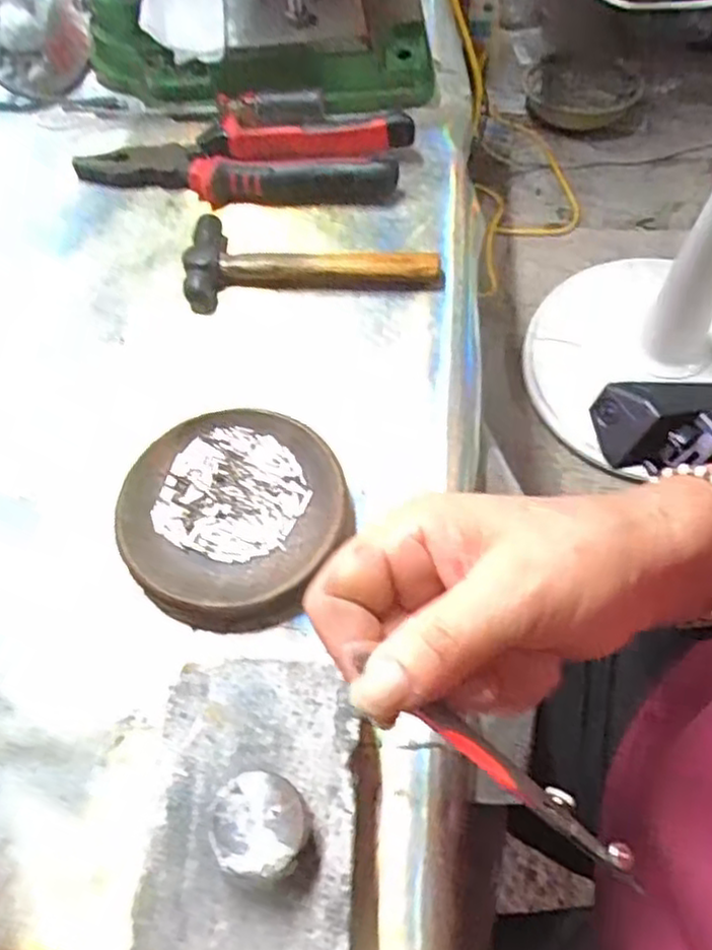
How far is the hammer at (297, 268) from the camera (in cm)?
45.6
